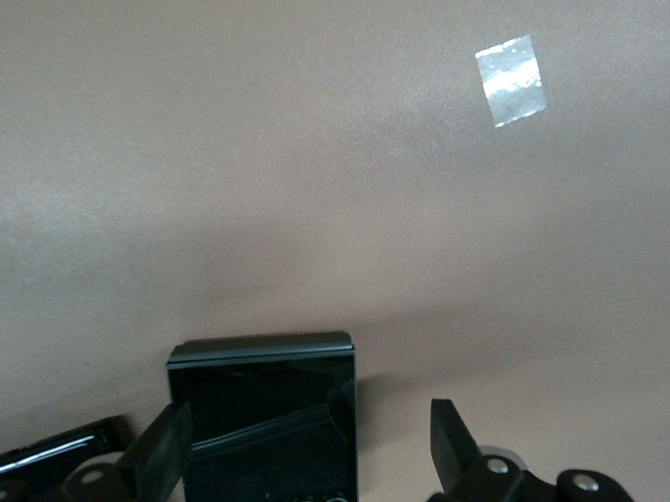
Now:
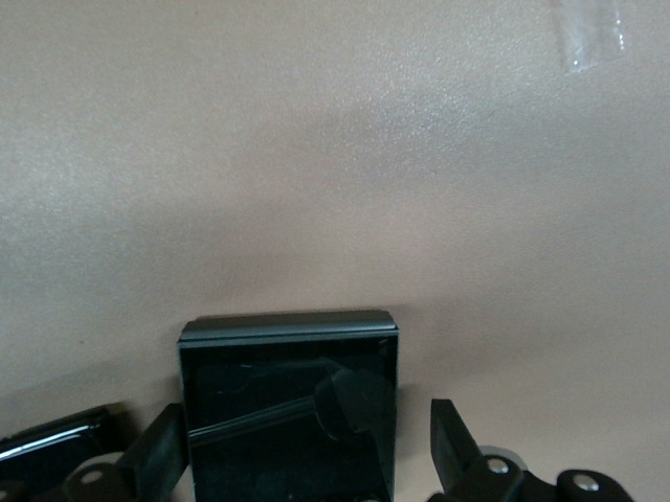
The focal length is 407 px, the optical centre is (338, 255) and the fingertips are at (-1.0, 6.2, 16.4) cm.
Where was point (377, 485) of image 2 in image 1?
[343, 486]
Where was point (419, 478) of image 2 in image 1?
[383, 479]
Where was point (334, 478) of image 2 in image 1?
[305, 479]
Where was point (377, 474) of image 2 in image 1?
[343, 475]
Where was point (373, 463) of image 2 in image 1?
[338, 466]
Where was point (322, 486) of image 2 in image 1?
[295, 486]
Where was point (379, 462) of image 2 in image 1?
[344, 465]
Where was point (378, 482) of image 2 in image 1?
[344, 483]
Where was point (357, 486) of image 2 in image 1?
[325, 486]
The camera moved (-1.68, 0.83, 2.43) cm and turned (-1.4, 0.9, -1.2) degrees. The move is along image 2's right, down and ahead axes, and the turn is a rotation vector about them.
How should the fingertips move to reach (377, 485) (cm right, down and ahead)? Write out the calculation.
In image 1: (343, 486)
Lens distortion: small
Corrected for the turn = (343, 486) rotated by (1.4, -0.9, 1.2) degrees = (332, 473)
Parallax in x = 332 - 377 = -45 px
Pixels from centre = 332 - 338 = -6 px
Depth = (focal length * move right - pixels from centre * move ahead) / parallax = (407 * (-1.68) - (-6) * 2.43) / (-45) = (-683.76 - (-14.58)) / (-45) = -669.18 / (-45) = 14.9 cm
Right of the camera = (x - centre x) * depth / focal length = (377 - 338) * 14.9 / 407 = 1.4 cm
Down from the camera = (y - centre y) * depth / focal length = (485 - 255) * 14.9 / 407 = 8.4 cm
From the fingertips = (right, down, depth) - fingertips = (1.4, 8.4, 14.9) - (-1.0, 6.2, 16.4) = (2.4, 2.2, -1.5) cm
Between the fingers? no
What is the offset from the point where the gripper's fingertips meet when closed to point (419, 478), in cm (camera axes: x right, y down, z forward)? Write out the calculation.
In image 1: (383, 479)
Lens distortion: small
Corrected for the turn = (383, 479) rotated by (1.4, -0.9, 1.2) degrees = (371, 467)
Parallax in x = 371 - 419 = -48 px
Pixels from centre = 371 - 338 = 33 px
Depth = (focal length * move right - pixels from centre * move ahead) / parallax = (407 * (-1.68) - 33 * 2.43) / (-48) = (-683.76 - 80.19) / (-48) = -763.95 / (-48) = 15.9 cm
Right of the camera = (x - centre x) * depth / focal length = (419 - 338) * 15.9 / 407 = 3.2 cm
Down from the camera = (y - centre y) * depth / focal length = (478 - 255) * 15.9 / 407 = 8.7 cm
From the fingertips = (right, down, depth) - fingertips = (3.2, 8.7, 15.9) - (-1.0, 6.2, 16.4) = (4.2, 2.5, -0.5) cm
Between the fingers? no
